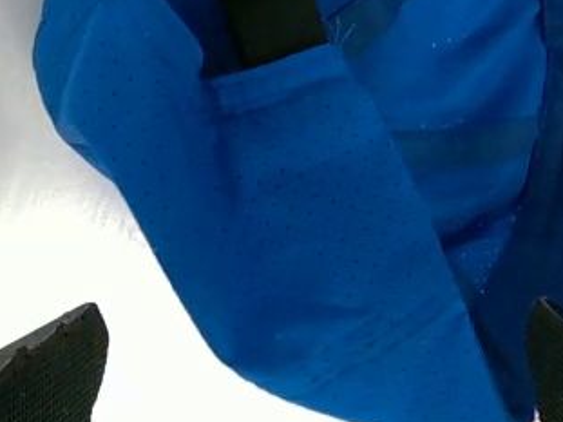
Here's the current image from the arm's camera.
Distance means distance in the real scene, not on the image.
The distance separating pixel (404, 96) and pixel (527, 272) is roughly 7.6 cm.
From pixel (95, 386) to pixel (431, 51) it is 13.6 cm.
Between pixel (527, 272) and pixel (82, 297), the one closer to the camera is pixel (82, 297).
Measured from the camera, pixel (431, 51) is 21.1 cm away.
